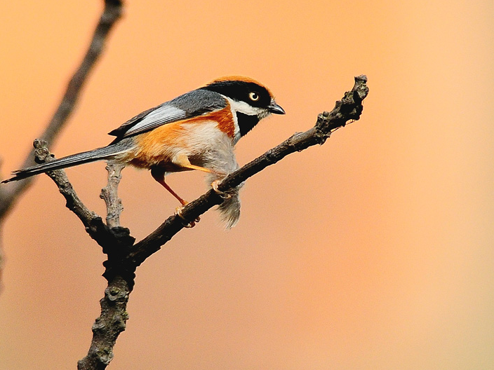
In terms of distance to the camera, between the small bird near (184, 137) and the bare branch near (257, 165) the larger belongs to the small bird.
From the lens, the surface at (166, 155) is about 0.378 meters away.
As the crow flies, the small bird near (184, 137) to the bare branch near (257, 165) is 0.094 meters.
